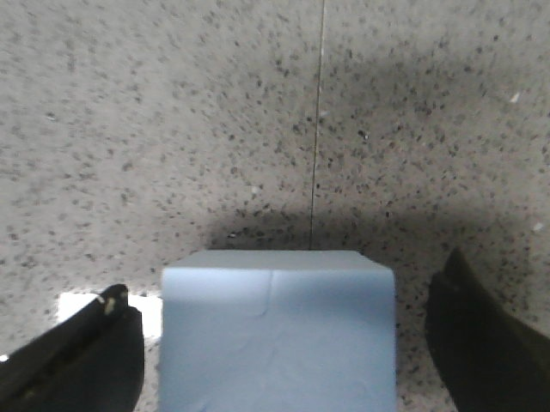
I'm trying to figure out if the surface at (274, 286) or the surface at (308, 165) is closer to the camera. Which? The surface at (274, 286).
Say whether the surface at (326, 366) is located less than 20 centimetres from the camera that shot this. Yep.
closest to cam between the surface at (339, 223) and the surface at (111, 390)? The surface at (111, 390).
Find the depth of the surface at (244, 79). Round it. 17 centimetres.
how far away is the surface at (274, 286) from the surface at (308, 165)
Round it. 7 centimetres.
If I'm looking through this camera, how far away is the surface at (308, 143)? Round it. 17 centimetres.
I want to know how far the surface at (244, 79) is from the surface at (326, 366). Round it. 11 centimetres.
